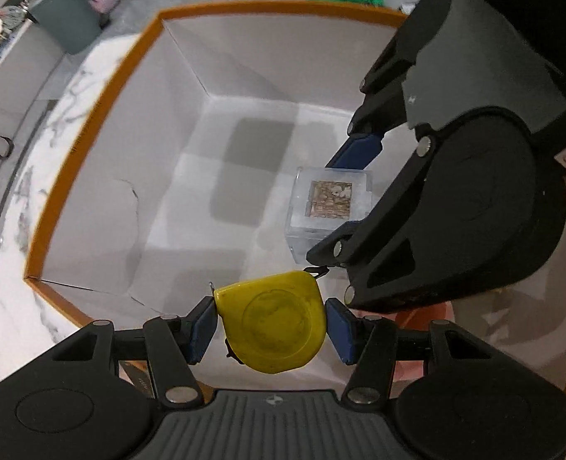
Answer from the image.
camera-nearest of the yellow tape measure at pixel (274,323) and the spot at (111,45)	yellow tape measure at pixel (274,323)
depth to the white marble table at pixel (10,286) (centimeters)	26.9
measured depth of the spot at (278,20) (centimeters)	16.5
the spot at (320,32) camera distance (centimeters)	16.7
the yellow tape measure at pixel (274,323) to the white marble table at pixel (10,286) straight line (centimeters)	36.1
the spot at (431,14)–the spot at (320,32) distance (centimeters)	10.1
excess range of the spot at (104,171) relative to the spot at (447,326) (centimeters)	9.7
